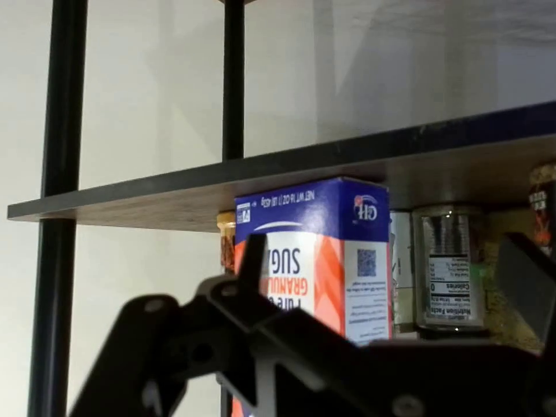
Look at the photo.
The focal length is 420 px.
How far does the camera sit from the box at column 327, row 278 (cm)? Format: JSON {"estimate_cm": 20.8}
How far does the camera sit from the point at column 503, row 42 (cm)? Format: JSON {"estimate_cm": 54.0}
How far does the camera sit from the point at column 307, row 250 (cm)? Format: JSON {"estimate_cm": 22.0}
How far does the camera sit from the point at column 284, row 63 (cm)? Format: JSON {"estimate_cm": 75.2}
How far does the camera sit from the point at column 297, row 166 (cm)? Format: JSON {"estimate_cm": 20.5}
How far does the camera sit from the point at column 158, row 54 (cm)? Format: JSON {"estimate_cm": 98.7}
